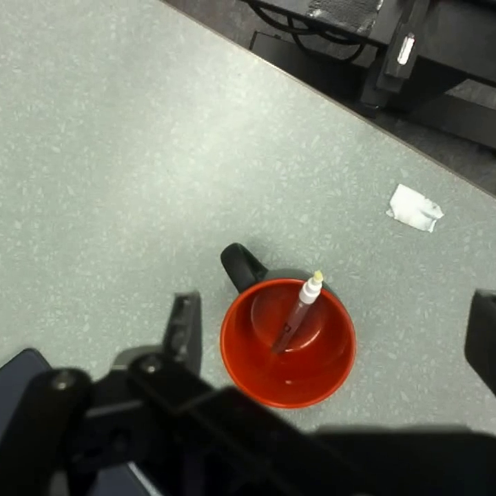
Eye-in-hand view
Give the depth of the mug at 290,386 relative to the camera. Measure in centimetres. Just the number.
36.5

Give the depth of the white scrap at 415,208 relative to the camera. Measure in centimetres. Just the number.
38.9

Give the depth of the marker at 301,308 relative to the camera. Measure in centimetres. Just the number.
33.0

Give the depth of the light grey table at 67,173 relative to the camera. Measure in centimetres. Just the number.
42.9

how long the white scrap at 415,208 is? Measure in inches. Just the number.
1.5

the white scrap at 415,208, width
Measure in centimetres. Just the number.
2.5

